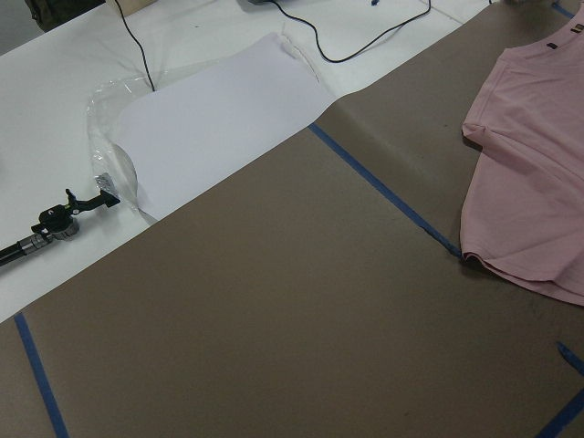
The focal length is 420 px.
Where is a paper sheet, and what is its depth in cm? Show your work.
Location: (192, 132)
Edges: (135, 168), (303, 62)
Span in the image = sqrt((303 - 135)^2 + (168 - 62)^2) = 199 px
Actual span ≈ 34.0 cm
Depth = focal length * actual span / span in the image = 420 * 34.0 / 199 = 71.8 cm
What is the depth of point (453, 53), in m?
0.581
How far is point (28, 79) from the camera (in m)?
0.838
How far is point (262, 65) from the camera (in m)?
0.755
